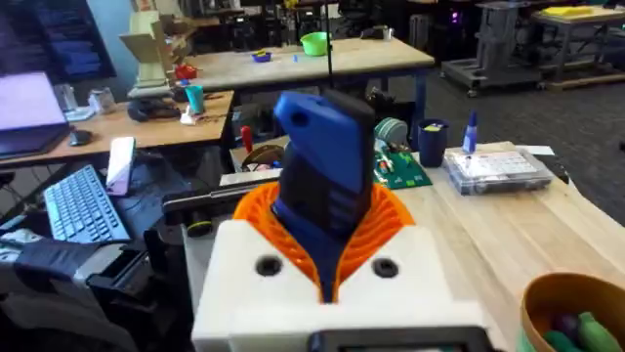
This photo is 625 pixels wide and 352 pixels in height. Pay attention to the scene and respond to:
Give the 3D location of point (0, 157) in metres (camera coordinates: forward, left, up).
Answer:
(1.365, 1.210, 0.050)

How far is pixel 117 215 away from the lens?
773 millimetres

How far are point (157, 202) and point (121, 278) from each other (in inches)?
19.46

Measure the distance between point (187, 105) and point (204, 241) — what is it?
1.645 meters

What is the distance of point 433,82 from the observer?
4.221m

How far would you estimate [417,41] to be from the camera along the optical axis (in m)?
4.685

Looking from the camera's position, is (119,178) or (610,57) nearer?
(119,178)

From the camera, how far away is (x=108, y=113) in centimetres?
176.4

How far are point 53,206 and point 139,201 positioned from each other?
0.218m

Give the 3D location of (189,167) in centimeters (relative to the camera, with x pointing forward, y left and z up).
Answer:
(159.1, 56.4, 1.4)

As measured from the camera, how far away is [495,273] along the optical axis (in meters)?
0.578

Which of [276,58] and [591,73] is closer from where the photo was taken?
[276,58]

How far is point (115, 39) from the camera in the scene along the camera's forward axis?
2.272 metres

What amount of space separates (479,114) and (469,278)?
3054 mm

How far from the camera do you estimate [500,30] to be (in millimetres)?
3621

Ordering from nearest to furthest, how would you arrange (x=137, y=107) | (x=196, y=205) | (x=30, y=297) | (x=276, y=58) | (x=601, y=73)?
(x=196, y=205) < (x=30, y=297) < (x=137, y=107) < (x=276, y=58) < (x=601, y=73)

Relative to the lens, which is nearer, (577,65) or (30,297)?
(30,297)

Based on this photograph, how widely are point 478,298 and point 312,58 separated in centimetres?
218.2

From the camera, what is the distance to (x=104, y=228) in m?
0.747

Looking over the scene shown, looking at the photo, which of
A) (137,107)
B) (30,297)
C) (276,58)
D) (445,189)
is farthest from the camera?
(276,58)

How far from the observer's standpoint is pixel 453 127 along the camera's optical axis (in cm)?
309.0

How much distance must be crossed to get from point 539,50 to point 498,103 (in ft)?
3.411

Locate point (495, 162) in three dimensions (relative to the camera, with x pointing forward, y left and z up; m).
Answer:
(0.823, -0.412, 0.019)
